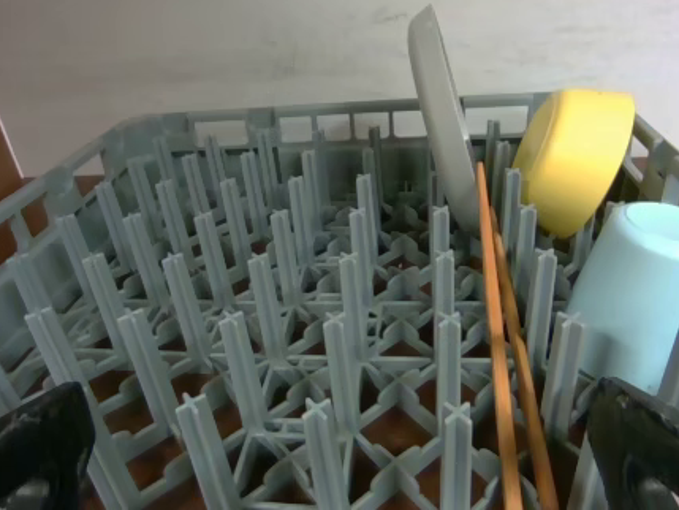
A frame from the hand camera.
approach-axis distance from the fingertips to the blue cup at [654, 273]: 0.145 metres.
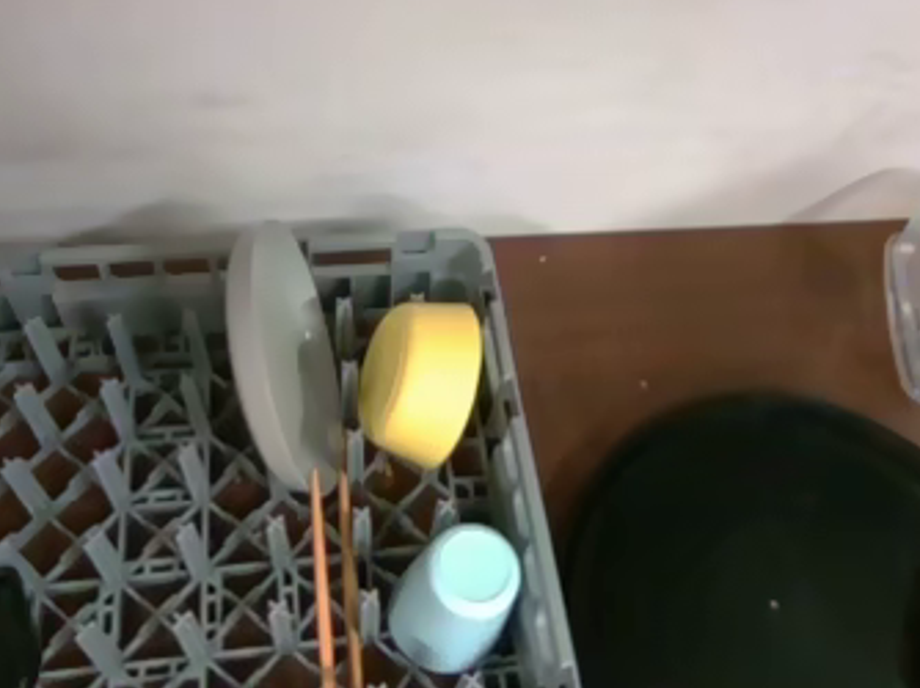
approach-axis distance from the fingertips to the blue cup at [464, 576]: 0.325 metres.
